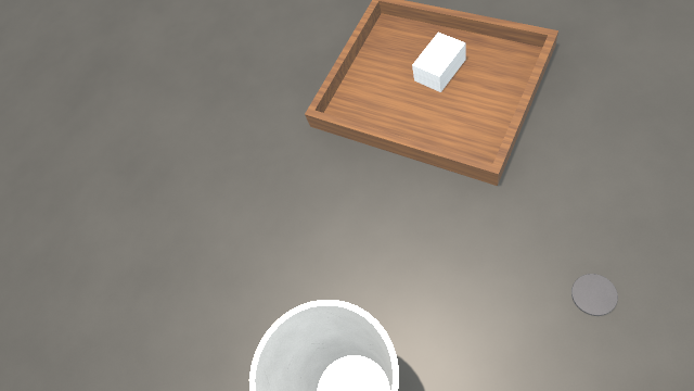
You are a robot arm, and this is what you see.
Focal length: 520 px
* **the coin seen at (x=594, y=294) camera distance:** 31.2 cm
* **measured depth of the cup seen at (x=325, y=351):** 30.9 cm
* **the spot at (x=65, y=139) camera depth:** 46.2 cm
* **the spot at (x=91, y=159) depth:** 44.6 cm
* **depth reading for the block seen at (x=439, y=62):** 38.8 cm
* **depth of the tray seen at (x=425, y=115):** 39.2 cm
